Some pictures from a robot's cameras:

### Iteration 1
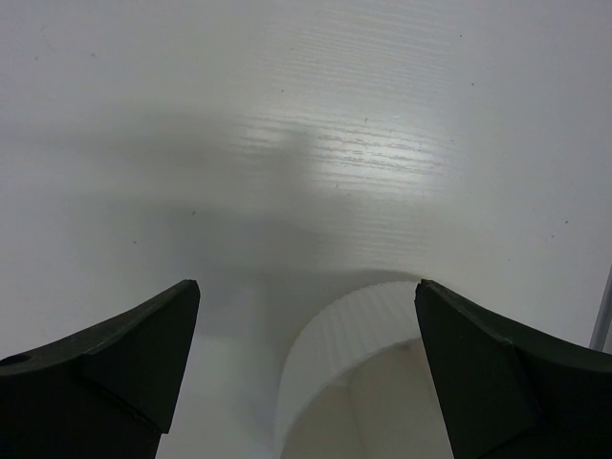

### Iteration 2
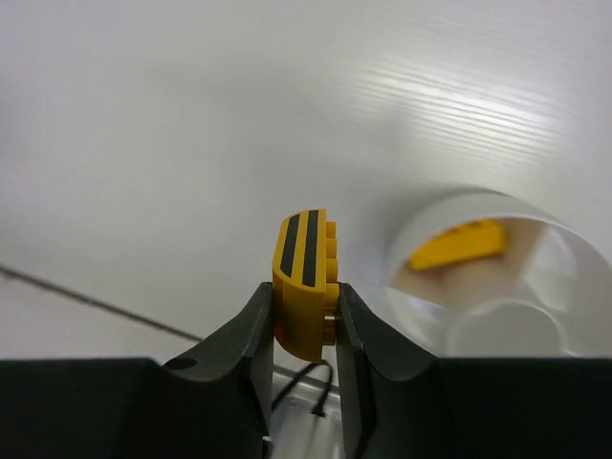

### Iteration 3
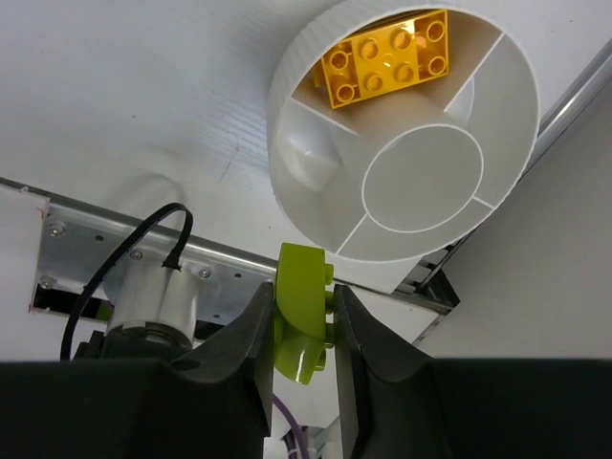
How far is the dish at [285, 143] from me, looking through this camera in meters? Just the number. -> 0.271
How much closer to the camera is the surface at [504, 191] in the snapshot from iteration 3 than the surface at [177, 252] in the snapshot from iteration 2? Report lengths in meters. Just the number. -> 0.152
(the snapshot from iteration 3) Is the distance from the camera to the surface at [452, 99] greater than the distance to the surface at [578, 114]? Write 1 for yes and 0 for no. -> 0
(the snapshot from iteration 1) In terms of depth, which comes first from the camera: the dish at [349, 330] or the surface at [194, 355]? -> dish at [349, 330]
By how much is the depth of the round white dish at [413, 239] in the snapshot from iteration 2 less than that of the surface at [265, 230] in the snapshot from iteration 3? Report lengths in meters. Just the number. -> 0.086
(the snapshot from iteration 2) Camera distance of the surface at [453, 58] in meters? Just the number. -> 0.281
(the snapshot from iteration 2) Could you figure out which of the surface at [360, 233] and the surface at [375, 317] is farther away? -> surface at [360, 233]
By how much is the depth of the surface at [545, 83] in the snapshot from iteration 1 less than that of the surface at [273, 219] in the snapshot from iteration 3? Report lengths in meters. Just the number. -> 0.104
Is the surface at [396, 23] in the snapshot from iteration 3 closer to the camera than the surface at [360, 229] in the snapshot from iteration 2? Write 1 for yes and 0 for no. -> 1
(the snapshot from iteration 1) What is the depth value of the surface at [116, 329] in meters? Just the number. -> 0.094
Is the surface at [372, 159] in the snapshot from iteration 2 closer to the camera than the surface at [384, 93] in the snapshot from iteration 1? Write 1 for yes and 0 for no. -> 0
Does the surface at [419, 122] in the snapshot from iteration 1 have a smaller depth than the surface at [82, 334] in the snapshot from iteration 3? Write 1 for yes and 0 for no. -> 1
